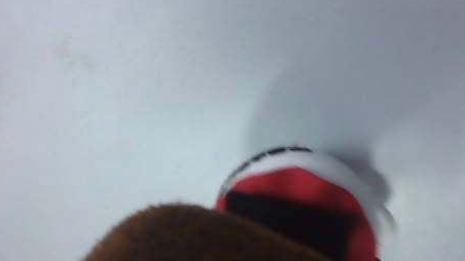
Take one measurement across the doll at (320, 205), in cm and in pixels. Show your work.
Physical span ≈ 4.6 cm
Opposite edges: (241, 165), (379, 236)
Span in the image = sqrt((379 - 241)^2 + (236 - 165)^2) = 155 px
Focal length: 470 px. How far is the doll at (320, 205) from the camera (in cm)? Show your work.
Depth = focal length * physical span / span in the image = 470 * 4.6 / 155 = 13.9 cm
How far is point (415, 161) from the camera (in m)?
0.174
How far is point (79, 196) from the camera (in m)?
0.198
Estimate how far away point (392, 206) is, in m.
0.180
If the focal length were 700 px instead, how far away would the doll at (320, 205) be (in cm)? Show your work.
Depth = focal length * physical span / span in the image = 700 * 4.6 / 155 = 20.8 cm
